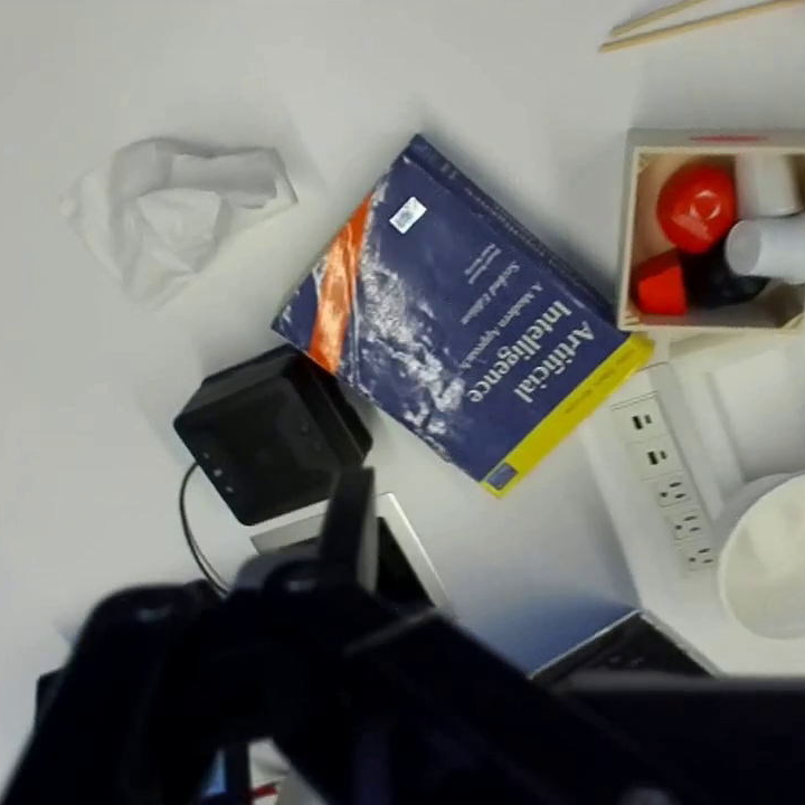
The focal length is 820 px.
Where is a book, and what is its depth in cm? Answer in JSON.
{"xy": [441, 311], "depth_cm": 66.1}
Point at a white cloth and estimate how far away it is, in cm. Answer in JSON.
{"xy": [158, 205], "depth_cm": 66.0}
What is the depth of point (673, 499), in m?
0.76
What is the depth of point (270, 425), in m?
0.71
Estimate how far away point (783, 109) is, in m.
0.59
